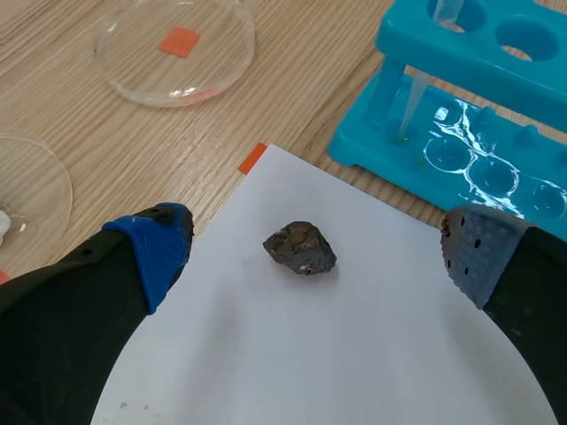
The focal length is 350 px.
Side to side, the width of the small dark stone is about 0.7 in.
